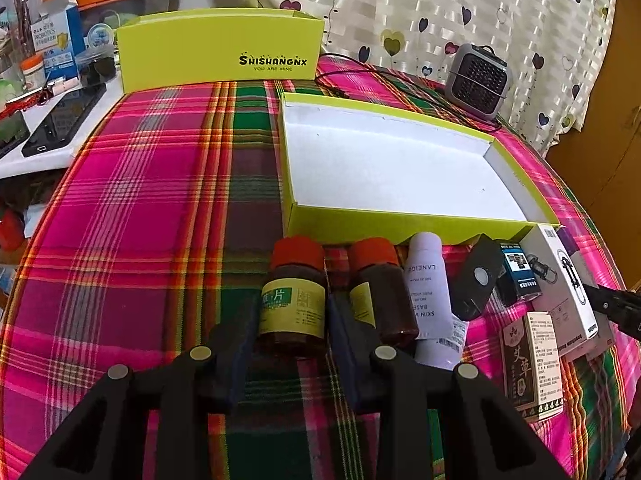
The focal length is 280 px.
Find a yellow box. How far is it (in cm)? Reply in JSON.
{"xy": [198, 46], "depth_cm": 28.5}
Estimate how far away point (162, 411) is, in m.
0.05
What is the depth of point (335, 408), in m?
0.11
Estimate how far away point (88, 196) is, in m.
0.18
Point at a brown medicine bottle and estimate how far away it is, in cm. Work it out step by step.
Pixel: (294, 292)
Endpoints: (261, 295), (325, 297)
Size in pixels = sqrt((325 - 261)**2 + (297 - 295)**2) = 64 px
True size ~ 2.8 cm
Distance = focal length * true size / size in pixels = 280 * 2.8 / 64 = 12.2 cm
